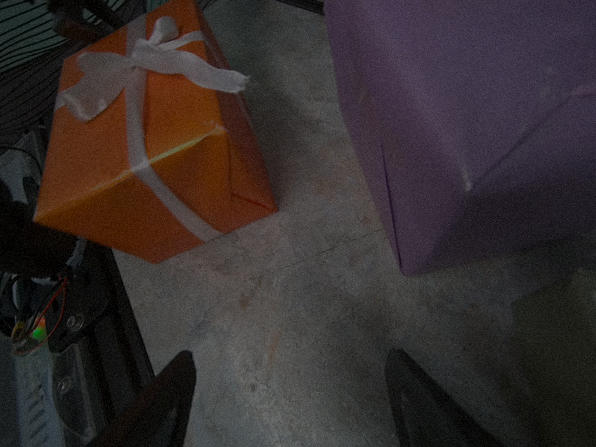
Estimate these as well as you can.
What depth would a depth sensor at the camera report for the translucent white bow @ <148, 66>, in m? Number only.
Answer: 0.171
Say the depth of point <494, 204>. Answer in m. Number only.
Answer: 0.091
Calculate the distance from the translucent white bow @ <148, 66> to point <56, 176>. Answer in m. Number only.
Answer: 0.094
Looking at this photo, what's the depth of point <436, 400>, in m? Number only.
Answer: 0.071
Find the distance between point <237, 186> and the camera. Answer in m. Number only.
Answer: 0.185
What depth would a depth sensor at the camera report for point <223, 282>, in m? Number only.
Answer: 0.224
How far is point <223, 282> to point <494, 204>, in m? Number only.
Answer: 0.198
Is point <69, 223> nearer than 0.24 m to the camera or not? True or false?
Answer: true
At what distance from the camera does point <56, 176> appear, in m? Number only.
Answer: 0.159
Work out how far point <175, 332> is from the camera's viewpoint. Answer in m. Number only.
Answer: 0.216
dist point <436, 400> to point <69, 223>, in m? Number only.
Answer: 0.215
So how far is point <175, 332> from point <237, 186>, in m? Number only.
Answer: 0.135
